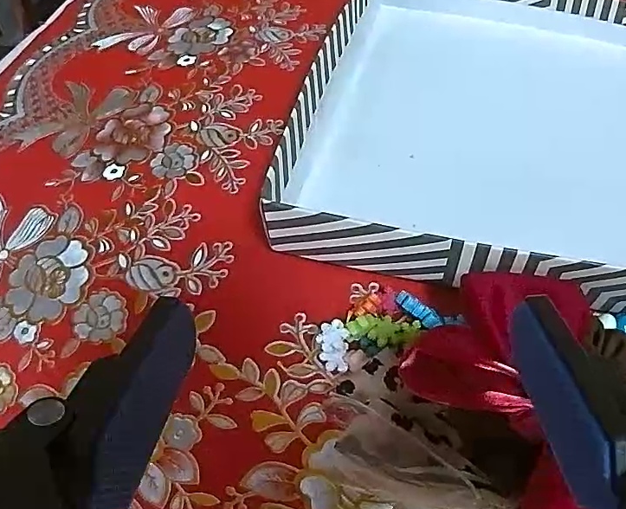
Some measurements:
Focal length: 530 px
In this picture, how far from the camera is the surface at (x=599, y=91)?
28.7 cm.
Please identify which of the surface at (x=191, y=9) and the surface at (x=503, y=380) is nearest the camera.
The surface at (x=503, y=380).
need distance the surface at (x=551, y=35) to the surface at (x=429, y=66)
9.9 cm.
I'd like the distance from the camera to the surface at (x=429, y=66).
30.9 cm.
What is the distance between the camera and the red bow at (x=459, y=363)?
15.6 cm.
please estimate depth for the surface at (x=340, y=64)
29.1 cm.
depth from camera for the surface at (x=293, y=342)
21.9 cm.
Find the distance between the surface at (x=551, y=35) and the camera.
31.9 cm.
